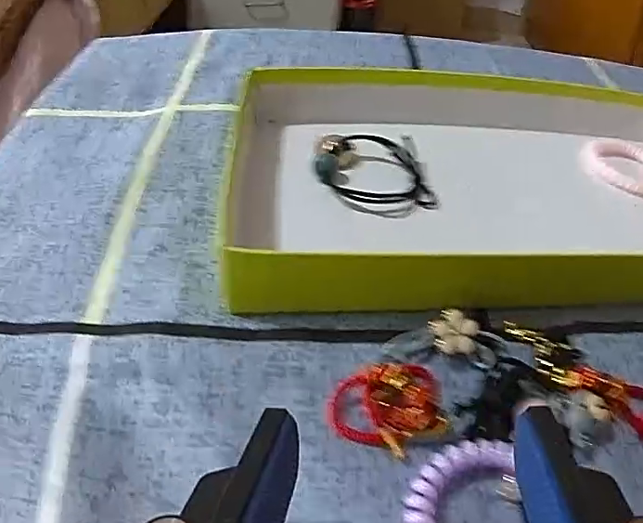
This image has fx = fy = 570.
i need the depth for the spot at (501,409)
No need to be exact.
Maybe 18 cm.

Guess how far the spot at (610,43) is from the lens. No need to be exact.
The depth is 109 cm.

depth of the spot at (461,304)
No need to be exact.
Its depth is about 22 cm.

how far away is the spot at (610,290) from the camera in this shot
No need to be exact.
22 cm from the camera.

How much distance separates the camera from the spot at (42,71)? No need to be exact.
It's 63 cm away.

